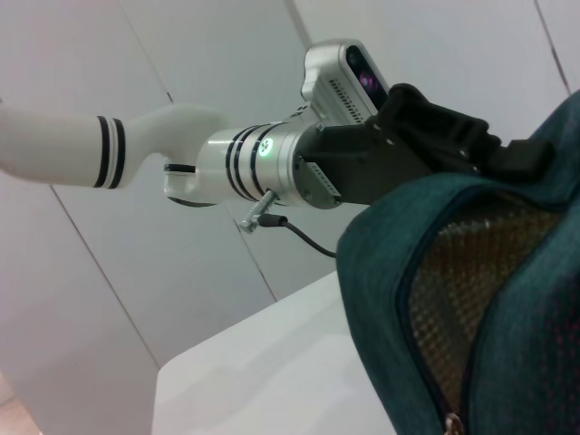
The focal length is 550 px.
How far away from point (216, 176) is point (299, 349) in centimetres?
22.0

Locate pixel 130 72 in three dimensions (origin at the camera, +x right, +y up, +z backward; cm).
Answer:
(-38.0, 33.9, -127.2)

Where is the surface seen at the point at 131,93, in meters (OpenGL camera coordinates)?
(-0.381, 0.292, -1.283)

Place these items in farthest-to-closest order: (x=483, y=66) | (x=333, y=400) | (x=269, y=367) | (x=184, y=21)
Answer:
(x=184, y=21) → (x=483, y=66) → (x=269, y=367) → (x=333, y=400)

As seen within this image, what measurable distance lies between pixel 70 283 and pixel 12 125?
104.4cm

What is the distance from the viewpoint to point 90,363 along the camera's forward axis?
1443 mm

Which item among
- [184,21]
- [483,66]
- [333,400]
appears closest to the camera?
[333,400]

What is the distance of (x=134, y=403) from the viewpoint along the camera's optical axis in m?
1.48

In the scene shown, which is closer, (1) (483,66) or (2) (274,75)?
(1) (483,66)

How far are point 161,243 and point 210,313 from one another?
22.4 cm

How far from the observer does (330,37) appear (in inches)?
44.90

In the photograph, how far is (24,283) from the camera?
137.7 centimetres

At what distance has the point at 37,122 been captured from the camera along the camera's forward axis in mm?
440

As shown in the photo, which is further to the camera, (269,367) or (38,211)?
(38,211)

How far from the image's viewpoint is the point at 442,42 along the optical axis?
2.530 feet

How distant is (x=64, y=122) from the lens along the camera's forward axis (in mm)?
451

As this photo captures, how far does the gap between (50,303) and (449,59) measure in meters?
1.13

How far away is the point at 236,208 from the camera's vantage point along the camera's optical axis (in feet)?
4.51

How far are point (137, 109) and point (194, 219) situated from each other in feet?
0.97

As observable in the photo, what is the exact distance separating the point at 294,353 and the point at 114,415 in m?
1.10

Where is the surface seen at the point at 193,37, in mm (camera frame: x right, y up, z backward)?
(-235, 417, -1266)

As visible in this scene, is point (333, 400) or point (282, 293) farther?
point (282, 293)

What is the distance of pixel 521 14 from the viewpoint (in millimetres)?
614
